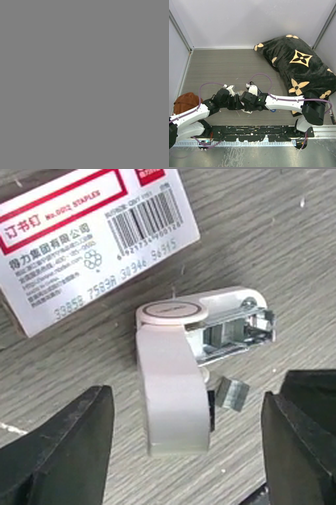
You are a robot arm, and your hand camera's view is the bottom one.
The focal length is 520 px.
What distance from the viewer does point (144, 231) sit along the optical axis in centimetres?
16.7

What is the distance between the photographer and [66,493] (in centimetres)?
9.0

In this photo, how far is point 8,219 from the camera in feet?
0.472

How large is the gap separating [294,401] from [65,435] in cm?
7.4

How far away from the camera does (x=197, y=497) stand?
0.236 m

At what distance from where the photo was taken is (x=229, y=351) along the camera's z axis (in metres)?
0.205

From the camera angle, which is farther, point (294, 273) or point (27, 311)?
point (294, 273)

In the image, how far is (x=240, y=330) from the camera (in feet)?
0.685

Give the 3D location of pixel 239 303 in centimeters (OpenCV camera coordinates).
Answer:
(2.9, -1.3, 21.0)

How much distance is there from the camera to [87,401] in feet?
0.429

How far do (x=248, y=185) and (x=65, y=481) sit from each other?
0.156 m

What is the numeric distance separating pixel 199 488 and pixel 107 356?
3.33 inches

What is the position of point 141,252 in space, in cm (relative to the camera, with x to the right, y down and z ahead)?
(-0.8, -2.7, 16.8)

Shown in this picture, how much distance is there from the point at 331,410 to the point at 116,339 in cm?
8.4

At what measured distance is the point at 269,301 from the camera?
232mm

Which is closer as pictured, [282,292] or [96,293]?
[96,293]

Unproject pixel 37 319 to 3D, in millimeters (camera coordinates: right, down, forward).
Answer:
(-38, -5, 155)

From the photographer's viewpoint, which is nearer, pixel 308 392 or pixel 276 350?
pixel 308 392

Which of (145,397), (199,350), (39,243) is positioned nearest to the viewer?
(145,397)

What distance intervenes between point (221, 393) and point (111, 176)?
10.9 cm

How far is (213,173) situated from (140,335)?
74 mm

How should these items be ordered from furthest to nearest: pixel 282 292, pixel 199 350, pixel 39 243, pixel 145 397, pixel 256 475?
1. pixel 256 475
2. pixel 282 292
3. pixel 199 350
4. pixel 39 243
5. pixel 145 397

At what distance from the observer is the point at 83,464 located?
104mm
